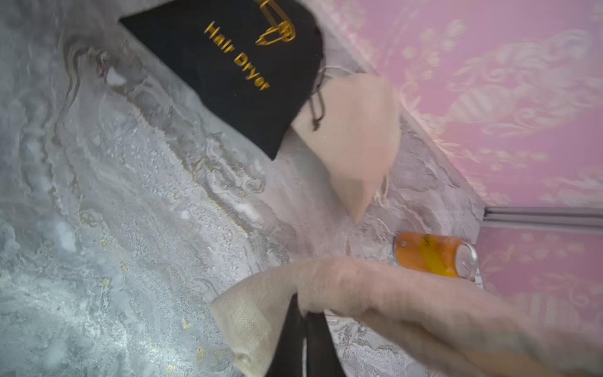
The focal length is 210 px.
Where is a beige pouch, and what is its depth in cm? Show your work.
Location: (355, 142)
Endpoints: (326, 83), (386, 174)
Size in the image = √((386 − 326)² + (174 − 83)²) = 109 px
True size ≈ 16.5 cm
Distance from the camera = focal length × true size / size in the image = 210 × 16.5 / 109 = 31.8 cm
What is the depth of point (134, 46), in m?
0.269
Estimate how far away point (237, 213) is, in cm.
30.2
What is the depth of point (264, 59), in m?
0.271
